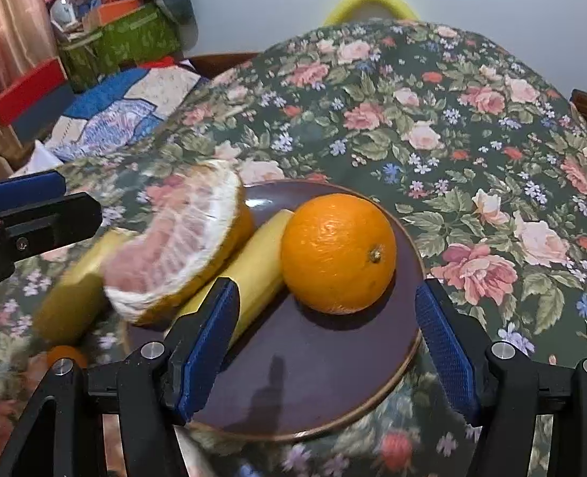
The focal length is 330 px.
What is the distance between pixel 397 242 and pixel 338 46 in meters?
0.377

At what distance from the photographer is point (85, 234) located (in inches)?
4.52

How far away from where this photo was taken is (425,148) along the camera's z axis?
310 mm

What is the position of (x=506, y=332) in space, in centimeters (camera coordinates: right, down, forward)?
(12.9, 6.2, 16.8)

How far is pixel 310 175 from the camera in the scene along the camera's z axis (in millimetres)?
302

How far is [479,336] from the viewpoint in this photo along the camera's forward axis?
7.9 centimetres

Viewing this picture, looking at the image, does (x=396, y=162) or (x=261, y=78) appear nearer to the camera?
(x=396, y=162)

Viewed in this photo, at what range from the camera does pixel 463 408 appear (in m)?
0.065

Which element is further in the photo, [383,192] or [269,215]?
[383,192]

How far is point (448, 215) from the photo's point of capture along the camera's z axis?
0.235 meters

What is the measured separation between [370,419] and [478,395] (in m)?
0.106

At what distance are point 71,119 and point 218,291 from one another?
0.967 m

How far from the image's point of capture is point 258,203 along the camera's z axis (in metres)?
0.258

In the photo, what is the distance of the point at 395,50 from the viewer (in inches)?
15.84

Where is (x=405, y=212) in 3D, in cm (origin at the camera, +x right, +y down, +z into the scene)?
(8.9, -2.0, 25.3)

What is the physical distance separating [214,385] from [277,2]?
146.3 centimetres

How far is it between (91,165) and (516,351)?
442 mm

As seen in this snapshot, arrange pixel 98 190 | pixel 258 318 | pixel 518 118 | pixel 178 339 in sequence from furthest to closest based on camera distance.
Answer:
pixel 518 118, pixel 98 190, pixel 258 318, pixel 178 339

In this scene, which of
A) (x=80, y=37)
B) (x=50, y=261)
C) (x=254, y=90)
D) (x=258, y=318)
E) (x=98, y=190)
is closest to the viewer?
(x=258, y=318)

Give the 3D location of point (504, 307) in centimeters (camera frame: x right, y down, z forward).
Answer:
(13.2, 4.8, 17.7)

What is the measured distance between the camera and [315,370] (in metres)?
0.171

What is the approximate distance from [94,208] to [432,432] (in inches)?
7.40

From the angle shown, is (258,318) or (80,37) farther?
(80,37)
